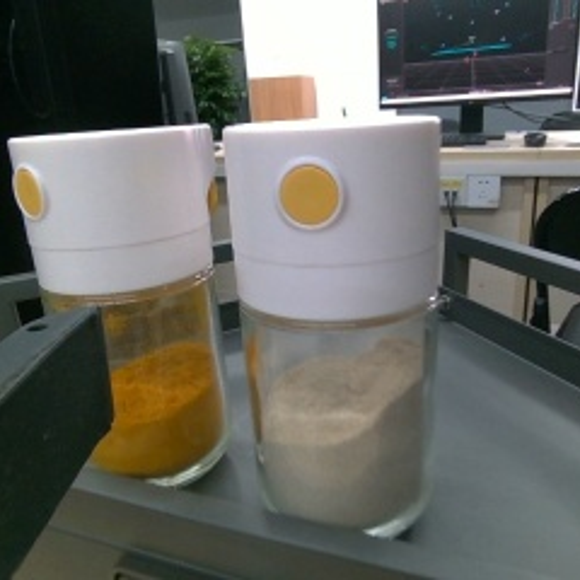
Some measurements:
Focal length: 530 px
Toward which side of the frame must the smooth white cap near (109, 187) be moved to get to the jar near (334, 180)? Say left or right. Right.
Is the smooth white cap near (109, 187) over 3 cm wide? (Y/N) Y.
